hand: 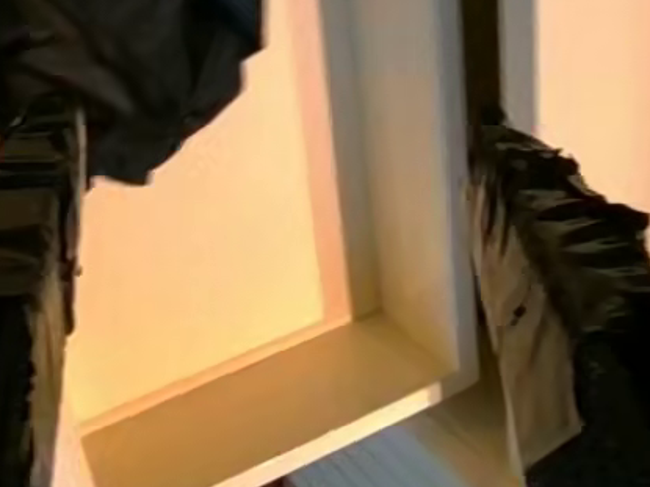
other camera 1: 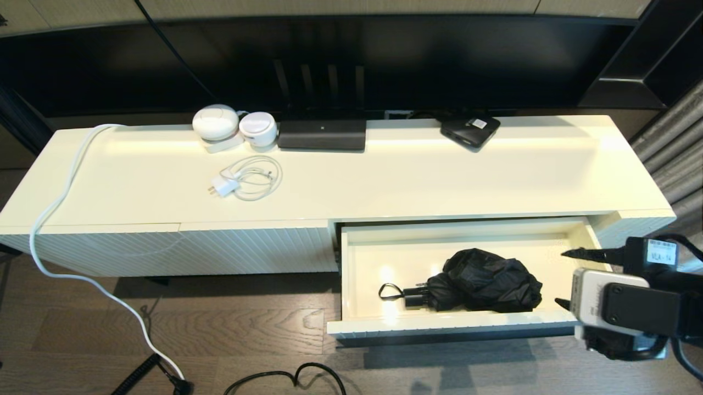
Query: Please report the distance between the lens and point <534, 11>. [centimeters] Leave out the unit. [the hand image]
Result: 34.5
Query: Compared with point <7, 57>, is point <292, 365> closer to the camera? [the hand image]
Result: No.
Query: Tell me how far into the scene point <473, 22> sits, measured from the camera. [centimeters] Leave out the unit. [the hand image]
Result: 39.5
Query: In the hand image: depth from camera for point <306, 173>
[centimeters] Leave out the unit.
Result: 47.9
